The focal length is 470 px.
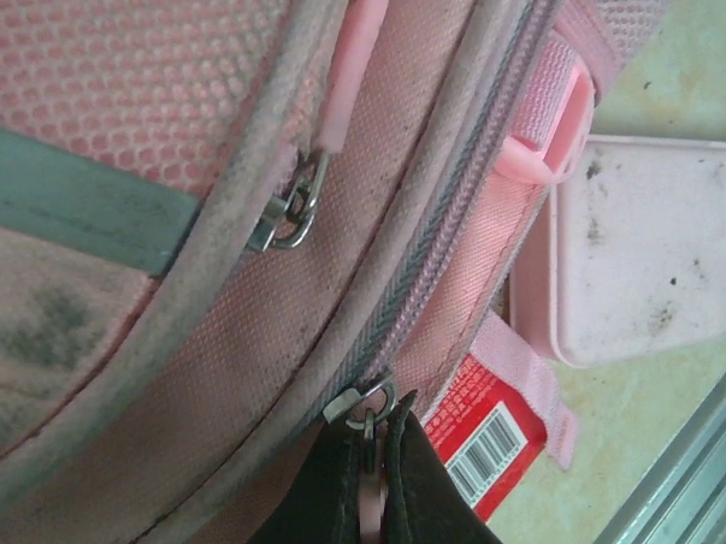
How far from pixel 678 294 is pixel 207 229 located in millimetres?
191

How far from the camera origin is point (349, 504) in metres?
0.07

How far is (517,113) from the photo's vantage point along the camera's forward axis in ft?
0.35

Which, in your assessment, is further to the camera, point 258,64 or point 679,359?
point 679,359

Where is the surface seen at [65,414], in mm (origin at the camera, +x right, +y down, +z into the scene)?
(-54, 26, 84)

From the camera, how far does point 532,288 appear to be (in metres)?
0.17

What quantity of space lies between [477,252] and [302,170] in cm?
4.5

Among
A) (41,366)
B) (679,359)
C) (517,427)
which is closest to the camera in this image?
(41,366)

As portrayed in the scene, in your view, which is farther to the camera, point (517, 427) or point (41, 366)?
point (517, 427)

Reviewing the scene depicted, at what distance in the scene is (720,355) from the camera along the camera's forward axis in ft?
0.84

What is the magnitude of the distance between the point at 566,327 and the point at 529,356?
0.057 ft

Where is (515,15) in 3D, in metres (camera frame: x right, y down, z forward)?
(0.031, -0.052, 0.096)

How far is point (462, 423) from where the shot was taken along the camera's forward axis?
167 millimetres

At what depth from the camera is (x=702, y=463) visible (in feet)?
0.84

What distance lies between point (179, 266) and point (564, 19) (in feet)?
0.32

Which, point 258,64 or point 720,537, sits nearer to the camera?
point 258,64

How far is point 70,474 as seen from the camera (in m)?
0.09

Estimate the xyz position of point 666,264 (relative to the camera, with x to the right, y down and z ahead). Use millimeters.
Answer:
(122, -3, 188)

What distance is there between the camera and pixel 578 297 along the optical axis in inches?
6.67

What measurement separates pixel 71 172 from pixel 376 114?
0.06 meters

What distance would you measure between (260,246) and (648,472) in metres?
0.24

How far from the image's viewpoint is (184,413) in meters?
0.09

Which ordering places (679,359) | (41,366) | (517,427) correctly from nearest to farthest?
(41,366) → (517,427) → (679,359)
